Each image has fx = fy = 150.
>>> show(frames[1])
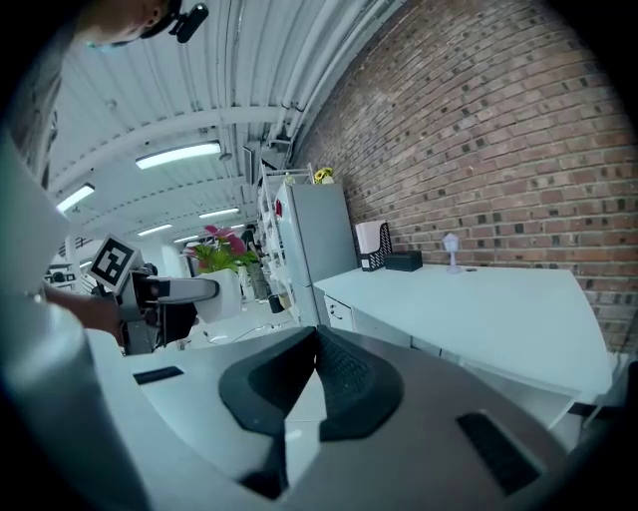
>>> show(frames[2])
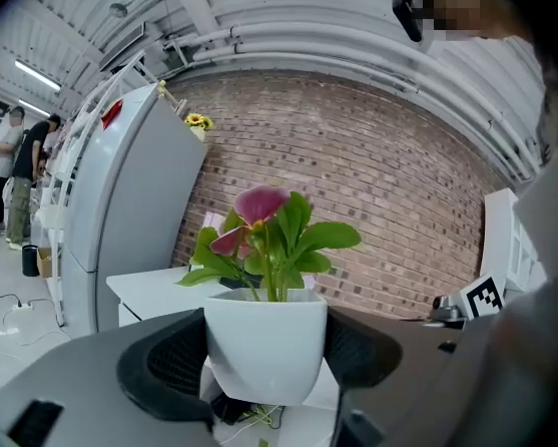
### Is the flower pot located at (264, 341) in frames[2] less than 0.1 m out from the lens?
yes

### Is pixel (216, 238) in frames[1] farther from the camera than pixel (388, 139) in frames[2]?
no

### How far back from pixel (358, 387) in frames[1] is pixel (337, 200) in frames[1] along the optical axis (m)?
about 1.25 m

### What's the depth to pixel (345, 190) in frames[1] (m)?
about 1.41 m

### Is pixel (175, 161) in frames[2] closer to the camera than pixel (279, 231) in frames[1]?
yes

